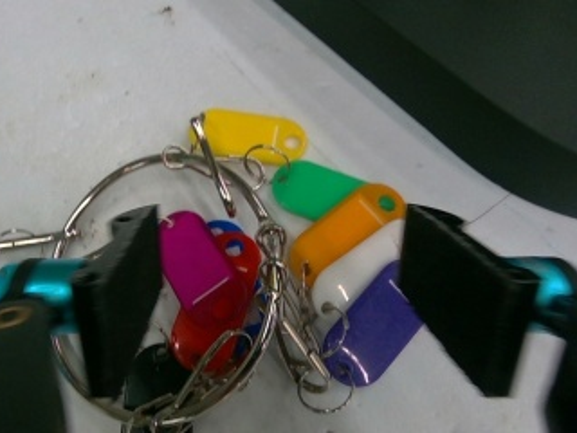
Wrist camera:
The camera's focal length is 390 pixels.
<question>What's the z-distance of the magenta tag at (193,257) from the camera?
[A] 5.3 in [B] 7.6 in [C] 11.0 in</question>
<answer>A</answer>
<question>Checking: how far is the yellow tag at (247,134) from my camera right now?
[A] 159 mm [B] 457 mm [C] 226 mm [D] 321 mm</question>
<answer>A</answer>
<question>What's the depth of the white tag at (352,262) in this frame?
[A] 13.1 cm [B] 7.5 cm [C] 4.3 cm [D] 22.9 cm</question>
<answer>A</answer>
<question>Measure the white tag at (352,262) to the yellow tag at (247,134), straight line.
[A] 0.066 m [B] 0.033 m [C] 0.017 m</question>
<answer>A</answer>
